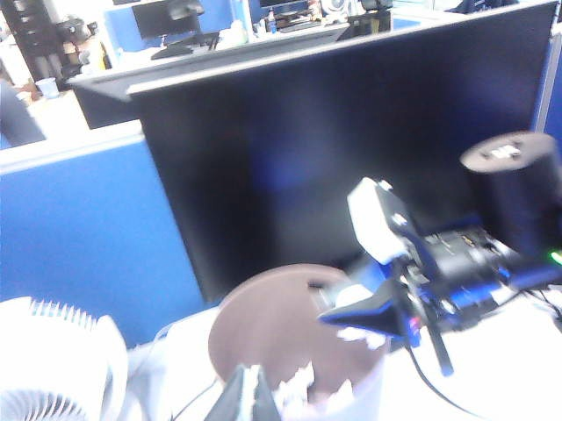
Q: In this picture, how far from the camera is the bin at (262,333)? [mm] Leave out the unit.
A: 555
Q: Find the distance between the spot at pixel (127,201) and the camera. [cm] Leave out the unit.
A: 67.5
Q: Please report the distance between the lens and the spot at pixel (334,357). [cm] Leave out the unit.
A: 58.2
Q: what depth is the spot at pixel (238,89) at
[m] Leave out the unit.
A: 0.495
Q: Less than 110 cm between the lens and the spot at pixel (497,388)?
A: Yes.
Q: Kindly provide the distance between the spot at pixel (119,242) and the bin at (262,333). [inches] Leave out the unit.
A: 12.8
